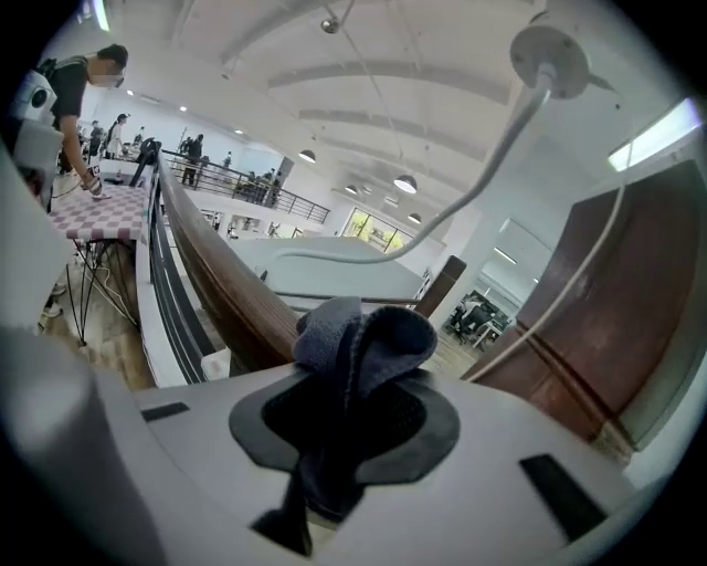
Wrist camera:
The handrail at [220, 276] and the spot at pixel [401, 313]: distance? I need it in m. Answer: 0.196
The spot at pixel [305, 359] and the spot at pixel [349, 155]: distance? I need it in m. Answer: 6.306
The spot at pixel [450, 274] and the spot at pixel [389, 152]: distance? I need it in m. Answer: 4.279
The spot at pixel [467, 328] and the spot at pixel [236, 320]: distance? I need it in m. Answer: 4.589
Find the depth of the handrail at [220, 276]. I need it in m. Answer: 0.166
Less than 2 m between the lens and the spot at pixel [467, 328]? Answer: No.
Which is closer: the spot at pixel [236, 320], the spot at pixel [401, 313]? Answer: spot at pixel [401, 313]
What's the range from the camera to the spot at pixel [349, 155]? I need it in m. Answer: 4.804
